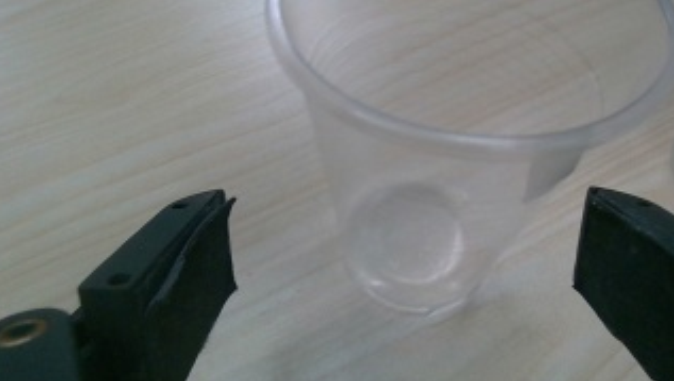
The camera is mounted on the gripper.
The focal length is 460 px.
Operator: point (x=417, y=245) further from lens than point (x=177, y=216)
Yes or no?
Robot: Yes
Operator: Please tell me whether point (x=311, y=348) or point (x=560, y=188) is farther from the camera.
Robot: Point (x=560, y=188)
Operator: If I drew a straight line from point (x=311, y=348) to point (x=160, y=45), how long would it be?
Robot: 6 inches
